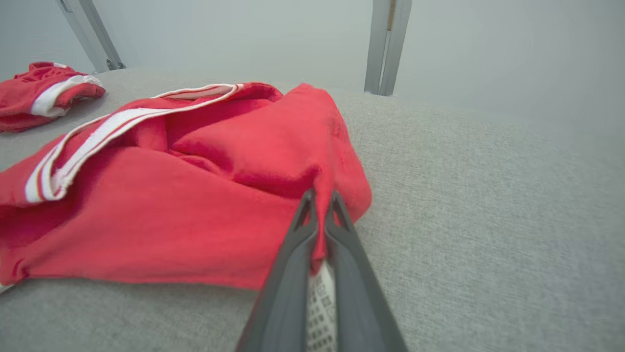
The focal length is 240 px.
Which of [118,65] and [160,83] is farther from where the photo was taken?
[118,65]

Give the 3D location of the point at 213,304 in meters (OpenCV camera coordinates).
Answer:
(-0.056, 0.074, 0.136)

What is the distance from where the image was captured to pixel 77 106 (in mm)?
323

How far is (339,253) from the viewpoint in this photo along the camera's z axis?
0.071 meters

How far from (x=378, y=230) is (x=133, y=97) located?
14.79 inches

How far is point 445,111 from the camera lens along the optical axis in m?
0.300

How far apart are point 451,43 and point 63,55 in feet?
3.580

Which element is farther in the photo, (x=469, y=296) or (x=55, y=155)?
(x=55, y=155)

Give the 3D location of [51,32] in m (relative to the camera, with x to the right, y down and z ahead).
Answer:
(-0.777, -0.425, 0.664)

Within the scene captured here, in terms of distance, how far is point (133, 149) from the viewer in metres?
0.155

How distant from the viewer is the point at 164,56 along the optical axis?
2.623 feet

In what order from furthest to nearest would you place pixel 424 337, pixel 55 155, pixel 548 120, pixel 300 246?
pixel 548 120, pixel 55 155, pixel 424 337, pixel 300 246

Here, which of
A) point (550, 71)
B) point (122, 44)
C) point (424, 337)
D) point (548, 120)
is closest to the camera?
point (424, 337)

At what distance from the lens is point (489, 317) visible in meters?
0.126

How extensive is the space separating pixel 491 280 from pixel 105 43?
122.7 centimetres

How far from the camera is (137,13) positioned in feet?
2.388

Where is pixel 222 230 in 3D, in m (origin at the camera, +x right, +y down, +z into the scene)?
(-0.045, 0.027, 0.120)

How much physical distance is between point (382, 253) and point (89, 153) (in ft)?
0.653

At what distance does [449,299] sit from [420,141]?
151mm

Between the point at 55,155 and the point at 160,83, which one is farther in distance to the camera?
the point at 160,83

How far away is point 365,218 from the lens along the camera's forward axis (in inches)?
6.78

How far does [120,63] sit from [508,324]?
125.2 centimetres

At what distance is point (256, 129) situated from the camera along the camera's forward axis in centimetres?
15.4
